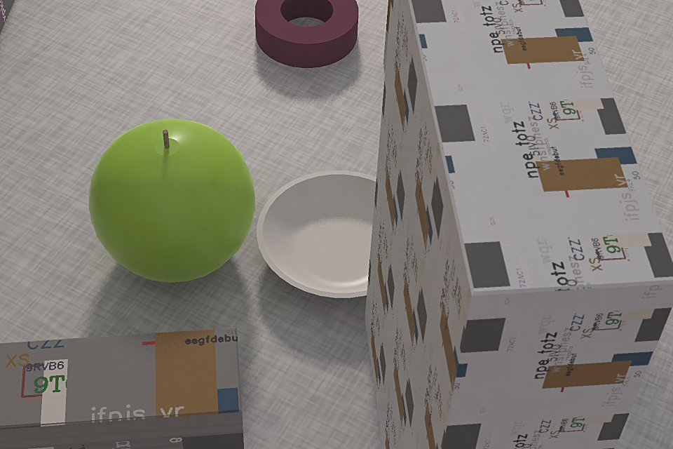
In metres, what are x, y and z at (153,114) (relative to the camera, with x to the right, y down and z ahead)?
(-0.105, -0.064, 0.691)

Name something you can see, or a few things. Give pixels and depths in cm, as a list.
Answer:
- bowl (320,232): 63.1 cm

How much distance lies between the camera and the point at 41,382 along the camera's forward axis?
1.729 feet

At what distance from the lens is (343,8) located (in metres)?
0.728

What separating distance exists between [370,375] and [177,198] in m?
0.126

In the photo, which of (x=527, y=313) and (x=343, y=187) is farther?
(x=343, y=187)

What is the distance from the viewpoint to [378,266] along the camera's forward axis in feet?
1.735

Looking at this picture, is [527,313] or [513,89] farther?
[513,89]

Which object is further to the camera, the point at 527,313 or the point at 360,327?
the point at 360,327

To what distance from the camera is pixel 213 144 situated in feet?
1.896

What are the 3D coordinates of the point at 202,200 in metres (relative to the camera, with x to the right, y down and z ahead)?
(-0.062, -0.011, 0.562)

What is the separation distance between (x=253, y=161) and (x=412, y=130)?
266 millimetres

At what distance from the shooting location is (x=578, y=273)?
1.082 feet

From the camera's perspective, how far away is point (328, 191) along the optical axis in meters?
0.642

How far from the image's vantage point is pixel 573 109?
0.372 meters

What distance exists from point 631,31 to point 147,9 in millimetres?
303

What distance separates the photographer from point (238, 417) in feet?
1.720

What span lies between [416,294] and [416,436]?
0.185 feet
